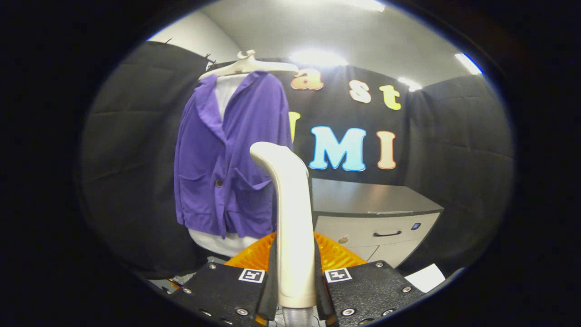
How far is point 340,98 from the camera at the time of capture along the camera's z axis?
2.892ft

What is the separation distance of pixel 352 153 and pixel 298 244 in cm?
90.3

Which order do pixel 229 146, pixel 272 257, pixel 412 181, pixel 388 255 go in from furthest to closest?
pixel 412 181 → pixel 388 255 → pixel 229 146 → pixel 272 257

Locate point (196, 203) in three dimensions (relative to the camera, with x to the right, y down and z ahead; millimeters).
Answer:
(-309, 123, 380)

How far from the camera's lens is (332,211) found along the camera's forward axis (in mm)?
366

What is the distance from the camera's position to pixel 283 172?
14.1cm

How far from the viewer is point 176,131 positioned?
0.740 metres

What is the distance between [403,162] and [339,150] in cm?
52.7

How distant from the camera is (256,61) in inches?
14.54

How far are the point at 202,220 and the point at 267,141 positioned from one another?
1.158ft

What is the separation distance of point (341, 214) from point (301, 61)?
1206 millimetres

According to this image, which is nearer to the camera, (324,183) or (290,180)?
(290,180)

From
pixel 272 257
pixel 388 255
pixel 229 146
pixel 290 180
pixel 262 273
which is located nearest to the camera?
pixel 262 273

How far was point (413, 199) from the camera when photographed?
0.437m

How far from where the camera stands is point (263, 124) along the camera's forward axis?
368 mm

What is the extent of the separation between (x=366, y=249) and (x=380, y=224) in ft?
0.420

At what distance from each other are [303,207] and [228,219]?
33.4 cm

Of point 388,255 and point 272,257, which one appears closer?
point 272,257

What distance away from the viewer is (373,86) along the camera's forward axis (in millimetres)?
855

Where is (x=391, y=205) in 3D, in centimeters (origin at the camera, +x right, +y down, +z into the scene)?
(31.6, 13.5, 40.3)

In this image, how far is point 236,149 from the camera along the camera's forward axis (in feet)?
1.156

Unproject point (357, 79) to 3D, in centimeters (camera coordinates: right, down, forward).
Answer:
(47.4, -77.8, 85.9)

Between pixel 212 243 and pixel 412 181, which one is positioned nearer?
pixel 212 243
